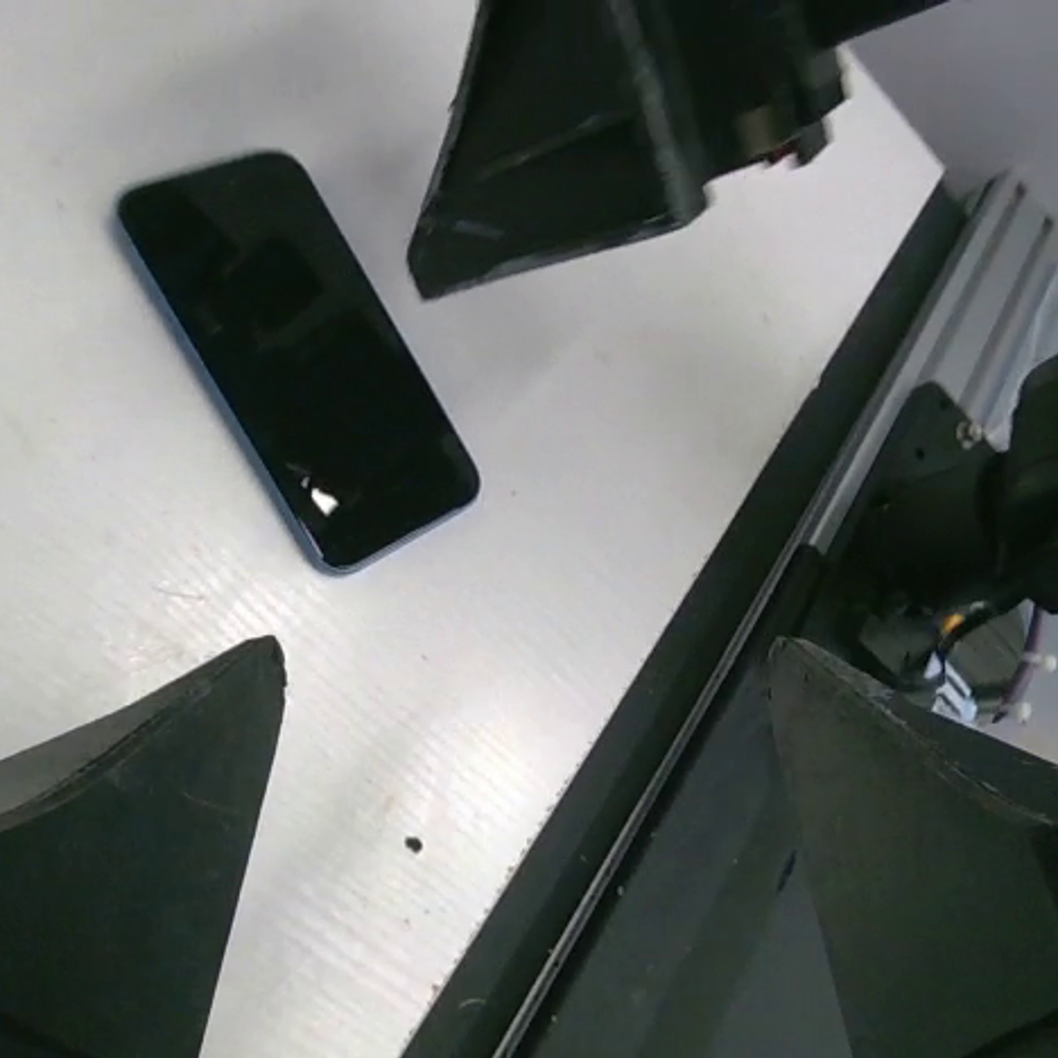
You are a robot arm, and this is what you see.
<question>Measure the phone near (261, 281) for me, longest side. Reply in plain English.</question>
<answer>Maybe 14.6 cm.</answer>
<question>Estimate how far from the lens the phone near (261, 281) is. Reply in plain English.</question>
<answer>The camera is 30.5 cm from the phone near (261, 281).</answer>
